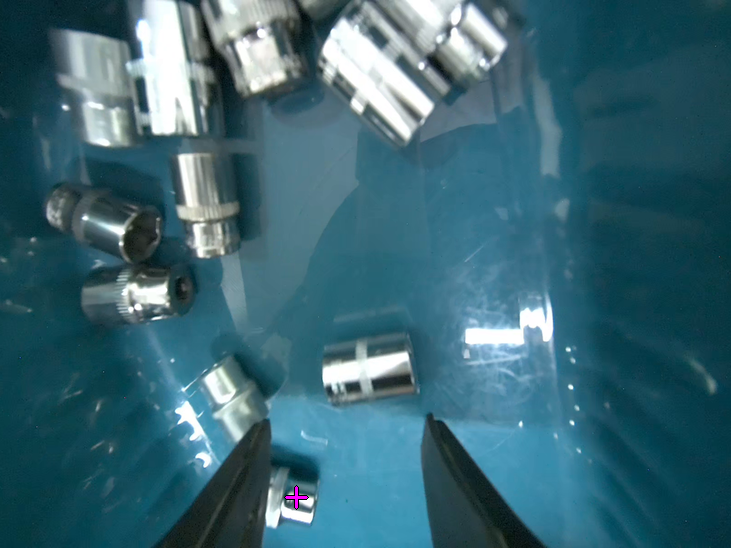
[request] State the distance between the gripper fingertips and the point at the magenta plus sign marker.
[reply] 4.5 centimetres.
